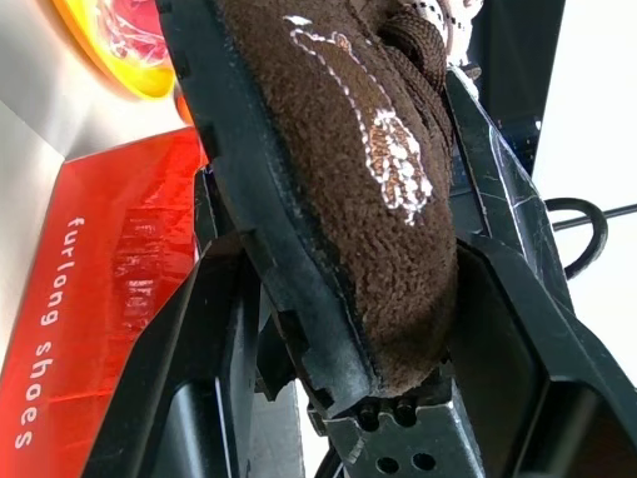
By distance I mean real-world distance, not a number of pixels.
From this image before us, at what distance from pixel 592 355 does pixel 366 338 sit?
3.0 cm

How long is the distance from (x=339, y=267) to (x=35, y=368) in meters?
0.21

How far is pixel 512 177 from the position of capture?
117 mm

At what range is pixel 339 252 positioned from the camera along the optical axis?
6.7 centimetres

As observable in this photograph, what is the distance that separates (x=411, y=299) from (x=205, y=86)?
0.04m

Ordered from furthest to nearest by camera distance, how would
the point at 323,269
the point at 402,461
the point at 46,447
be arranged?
the point at 46,447 > the point at 402,461 > the point at 323,269

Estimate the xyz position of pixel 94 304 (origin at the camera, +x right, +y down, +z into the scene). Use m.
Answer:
(-0.108, 0.032, 0.234)

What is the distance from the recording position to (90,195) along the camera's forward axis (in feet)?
0.89

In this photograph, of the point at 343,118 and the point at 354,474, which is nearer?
the point at 343,118

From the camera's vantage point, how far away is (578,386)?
0.06 meters

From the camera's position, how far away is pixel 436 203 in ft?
0.24

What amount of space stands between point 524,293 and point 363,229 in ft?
0.09

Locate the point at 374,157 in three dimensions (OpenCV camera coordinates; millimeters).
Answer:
(8, -11, 69)

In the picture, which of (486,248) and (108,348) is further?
(108,348)

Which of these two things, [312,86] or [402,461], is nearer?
[312,86]

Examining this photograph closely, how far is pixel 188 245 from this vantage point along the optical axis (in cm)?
25.0

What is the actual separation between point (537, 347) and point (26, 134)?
0.28 m

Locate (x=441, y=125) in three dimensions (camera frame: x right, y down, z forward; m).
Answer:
(0.025, -0.024, 0.103)

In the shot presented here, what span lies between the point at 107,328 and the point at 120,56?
219 millimetres

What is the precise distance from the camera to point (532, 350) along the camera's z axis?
0.07 m

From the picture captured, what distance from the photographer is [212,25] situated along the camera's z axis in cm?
7.0

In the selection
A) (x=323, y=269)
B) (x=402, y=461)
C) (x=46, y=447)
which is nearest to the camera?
(x=323, y=269)

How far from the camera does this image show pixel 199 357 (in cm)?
6.4
